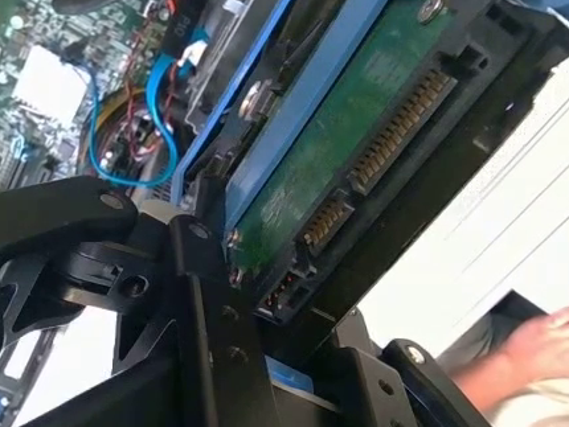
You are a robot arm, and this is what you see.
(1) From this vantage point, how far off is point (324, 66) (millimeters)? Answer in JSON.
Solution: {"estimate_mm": 128}
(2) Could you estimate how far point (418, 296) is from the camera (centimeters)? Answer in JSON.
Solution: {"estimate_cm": 51.2}
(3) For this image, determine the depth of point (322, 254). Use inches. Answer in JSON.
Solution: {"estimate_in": 4.3}
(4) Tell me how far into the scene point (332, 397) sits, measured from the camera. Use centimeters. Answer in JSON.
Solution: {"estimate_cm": 10.4}
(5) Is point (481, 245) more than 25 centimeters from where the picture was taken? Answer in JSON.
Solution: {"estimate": true}
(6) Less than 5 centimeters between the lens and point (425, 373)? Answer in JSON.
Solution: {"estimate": false}
